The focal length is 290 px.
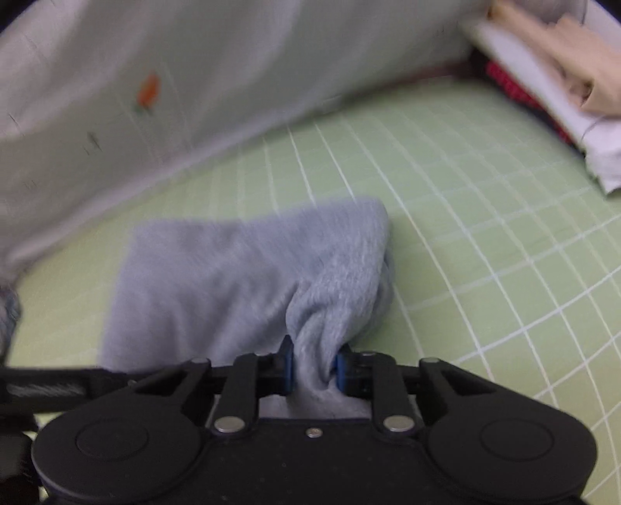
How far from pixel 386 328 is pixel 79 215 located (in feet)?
2.00

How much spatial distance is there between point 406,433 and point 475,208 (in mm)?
235

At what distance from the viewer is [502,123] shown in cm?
29.4

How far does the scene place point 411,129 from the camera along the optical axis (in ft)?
1.06

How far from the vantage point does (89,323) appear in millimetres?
283

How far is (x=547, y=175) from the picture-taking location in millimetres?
225

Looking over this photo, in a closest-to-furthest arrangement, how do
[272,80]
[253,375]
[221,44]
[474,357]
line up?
[253,375] < [474,357] < [221,44] < [272,80]

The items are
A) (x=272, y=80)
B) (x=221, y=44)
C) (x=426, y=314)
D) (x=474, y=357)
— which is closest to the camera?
(x=474, y=357)

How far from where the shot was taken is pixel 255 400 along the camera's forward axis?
0.07m

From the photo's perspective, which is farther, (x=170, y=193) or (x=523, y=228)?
(x=170, y=193)

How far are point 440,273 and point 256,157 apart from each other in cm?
29.5

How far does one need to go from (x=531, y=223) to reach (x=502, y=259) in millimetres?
56

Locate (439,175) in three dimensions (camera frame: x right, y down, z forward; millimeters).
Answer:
(125, -95, 263)

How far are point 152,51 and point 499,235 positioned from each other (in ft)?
1.46

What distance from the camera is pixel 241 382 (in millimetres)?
73

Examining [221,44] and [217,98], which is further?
[217,98]

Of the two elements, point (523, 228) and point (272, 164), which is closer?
point (523, 228)

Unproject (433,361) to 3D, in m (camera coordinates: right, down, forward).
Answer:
(0.038, 0.030, 0.084)

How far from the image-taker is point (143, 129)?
1.149 ft

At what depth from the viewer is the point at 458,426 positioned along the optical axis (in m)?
0.05

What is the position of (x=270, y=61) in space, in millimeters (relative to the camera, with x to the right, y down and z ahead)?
(-60, -273, 306)

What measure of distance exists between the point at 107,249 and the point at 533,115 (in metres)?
0.68

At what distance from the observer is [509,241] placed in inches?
7.88
